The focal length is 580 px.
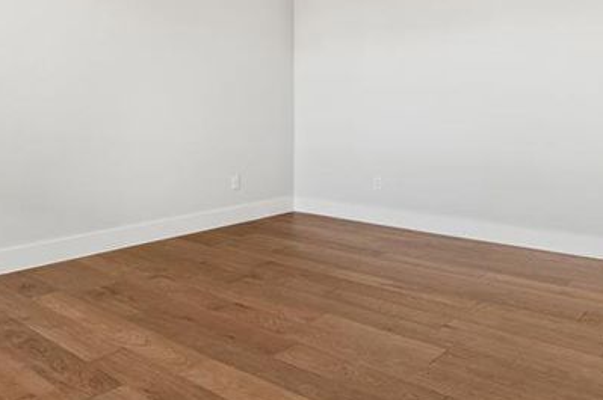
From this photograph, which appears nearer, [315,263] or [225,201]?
[315,263]

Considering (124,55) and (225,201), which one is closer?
(124,55)

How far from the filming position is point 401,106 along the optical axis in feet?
15.1

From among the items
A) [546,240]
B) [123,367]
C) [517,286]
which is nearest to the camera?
[123,367]

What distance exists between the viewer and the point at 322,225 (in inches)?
183

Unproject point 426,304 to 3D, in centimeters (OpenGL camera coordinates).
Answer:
(55, -45, -293)

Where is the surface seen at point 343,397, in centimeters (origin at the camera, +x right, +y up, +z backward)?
(11, -60, -201)

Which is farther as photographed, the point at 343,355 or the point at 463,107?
the point at 463,107

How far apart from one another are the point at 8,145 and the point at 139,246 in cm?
111

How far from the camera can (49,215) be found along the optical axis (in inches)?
129

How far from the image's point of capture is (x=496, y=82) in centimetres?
415

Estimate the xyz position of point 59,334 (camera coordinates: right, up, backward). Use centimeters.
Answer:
(-98, -53, -234)

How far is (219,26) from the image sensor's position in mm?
4336

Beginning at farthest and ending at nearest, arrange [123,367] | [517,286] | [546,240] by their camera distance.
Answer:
[546,240] → [517,286] → [123,367]

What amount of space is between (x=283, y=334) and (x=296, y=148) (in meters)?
2.92

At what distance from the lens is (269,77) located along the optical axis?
4.91m

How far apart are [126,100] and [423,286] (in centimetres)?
210

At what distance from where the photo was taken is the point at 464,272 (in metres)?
3.48

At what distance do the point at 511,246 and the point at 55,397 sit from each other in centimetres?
314

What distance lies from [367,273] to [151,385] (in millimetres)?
1622

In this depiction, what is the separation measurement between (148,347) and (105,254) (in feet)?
4.72

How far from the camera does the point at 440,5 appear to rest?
429 centimetres

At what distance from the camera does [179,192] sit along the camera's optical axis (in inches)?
163
